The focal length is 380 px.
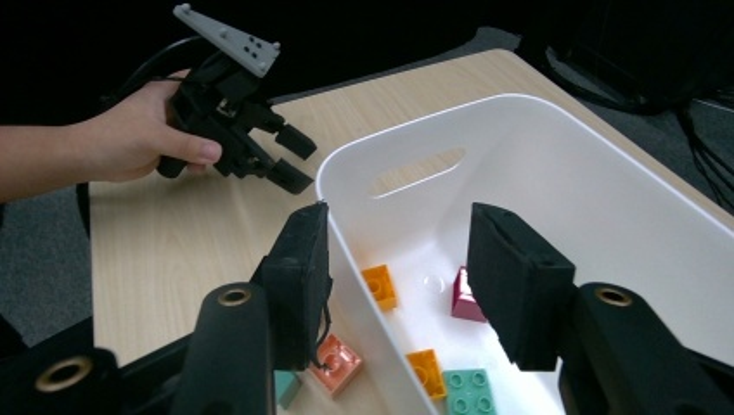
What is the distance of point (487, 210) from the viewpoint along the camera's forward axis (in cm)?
9.3

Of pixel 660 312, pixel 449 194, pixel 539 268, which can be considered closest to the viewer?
pixel 539 268

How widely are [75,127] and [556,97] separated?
0.548 meters

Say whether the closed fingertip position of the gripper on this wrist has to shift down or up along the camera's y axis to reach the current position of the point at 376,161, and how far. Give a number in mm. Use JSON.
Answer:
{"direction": "up", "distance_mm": 36}

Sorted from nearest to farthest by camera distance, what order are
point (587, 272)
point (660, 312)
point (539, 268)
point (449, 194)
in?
point (539, 268) → point (660, 312) → point (587, 272) → point (449, 194)

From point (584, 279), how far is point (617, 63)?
1.576 meters

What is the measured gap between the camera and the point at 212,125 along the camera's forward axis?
30.3 cm

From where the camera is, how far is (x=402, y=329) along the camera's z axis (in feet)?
0.995

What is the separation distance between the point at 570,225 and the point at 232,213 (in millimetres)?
303

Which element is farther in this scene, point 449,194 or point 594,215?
point 449,194

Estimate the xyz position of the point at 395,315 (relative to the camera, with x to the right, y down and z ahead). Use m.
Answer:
(0.024, 0.090, 0.310)

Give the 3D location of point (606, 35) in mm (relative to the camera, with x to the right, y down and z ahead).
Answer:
(941, -673, 1460)

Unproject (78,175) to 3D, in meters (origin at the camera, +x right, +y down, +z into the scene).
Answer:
(-0.243, -0.027, 0.315)

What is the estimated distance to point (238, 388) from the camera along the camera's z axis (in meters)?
0.048

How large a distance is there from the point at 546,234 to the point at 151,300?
0.333 metres

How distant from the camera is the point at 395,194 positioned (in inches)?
11.26

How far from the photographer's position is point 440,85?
1.719 ft

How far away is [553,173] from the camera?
0.902ft

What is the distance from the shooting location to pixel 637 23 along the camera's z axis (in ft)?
4.437

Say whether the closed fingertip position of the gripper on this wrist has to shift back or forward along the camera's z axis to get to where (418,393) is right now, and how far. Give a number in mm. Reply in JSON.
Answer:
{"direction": "forward", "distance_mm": 34}

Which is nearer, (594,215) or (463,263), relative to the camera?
(594,215)

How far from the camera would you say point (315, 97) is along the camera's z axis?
1.641 ft

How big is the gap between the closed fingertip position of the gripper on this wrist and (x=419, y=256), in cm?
23.7

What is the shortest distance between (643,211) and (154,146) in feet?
1.155

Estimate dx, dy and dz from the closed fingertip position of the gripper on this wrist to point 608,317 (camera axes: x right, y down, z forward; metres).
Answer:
(0.030, 0.011, -0.052)

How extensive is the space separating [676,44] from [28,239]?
2.139 m

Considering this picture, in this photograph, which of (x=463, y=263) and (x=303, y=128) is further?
(x=303, y=128)
